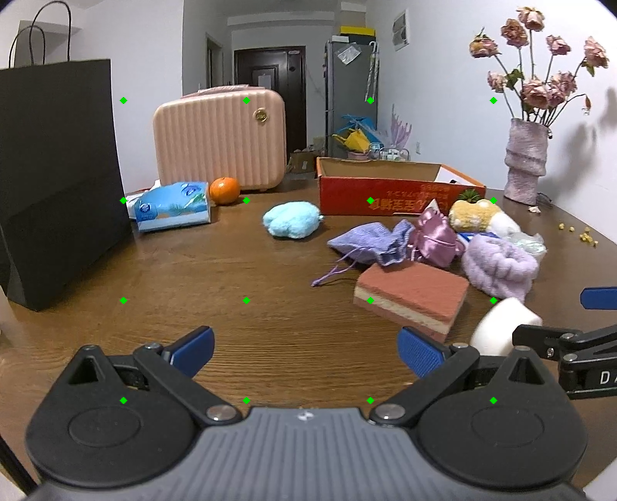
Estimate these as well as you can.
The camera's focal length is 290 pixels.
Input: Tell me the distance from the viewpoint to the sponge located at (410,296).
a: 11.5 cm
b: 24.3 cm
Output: b
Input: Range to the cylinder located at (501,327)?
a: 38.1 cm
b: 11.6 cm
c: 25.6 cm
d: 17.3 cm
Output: d
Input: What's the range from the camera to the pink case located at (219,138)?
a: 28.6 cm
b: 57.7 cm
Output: b
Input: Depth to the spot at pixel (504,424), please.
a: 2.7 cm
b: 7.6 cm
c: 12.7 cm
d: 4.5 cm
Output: d
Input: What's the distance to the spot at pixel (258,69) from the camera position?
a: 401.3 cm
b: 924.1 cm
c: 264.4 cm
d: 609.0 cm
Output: a
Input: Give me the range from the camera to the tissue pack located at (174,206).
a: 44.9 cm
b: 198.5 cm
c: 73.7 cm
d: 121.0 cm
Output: a
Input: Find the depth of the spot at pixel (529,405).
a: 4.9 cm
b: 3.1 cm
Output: a
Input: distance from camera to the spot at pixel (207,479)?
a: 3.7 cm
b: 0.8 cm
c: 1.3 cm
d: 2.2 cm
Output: a
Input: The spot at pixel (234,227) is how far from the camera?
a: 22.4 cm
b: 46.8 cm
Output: b
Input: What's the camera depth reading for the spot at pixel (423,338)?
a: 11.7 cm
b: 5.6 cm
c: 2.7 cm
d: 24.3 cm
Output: a
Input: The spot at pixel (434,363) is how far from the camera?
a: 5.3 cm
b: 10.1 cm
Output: b
